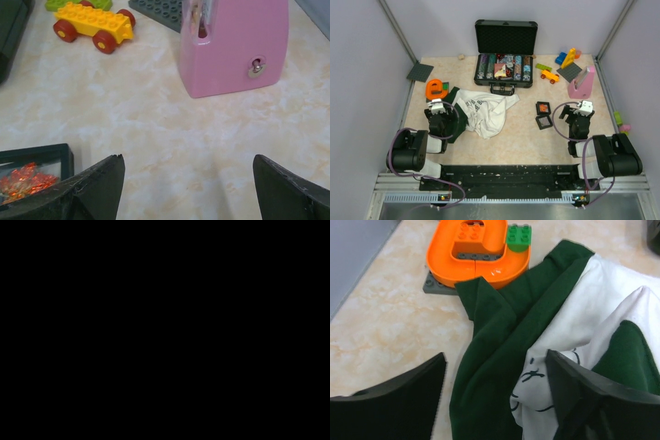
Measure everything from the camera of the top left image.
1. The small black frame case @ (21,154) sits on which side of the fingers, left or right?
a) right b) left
b) left
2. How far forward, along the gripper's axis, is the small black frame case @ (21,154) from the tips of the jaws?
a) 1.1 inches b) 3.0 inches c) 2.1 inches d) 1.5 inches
d) 1.5 inches
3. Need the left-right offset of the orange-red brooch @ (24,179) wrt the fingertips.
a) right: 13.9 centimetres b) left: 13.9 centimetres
b) left: 13.9 centimetres
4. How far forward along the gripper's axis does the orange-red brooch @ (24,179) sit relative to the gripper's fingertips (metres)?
0.020 metres
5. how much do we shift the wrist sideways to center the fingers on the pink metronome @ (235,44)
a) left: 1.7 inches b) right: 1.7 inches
b) right: 1.7 inches
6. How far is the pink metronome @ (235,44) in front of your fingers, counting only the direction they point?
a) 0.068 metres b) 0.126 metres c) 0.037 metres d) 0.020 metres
b) 0.126 metres
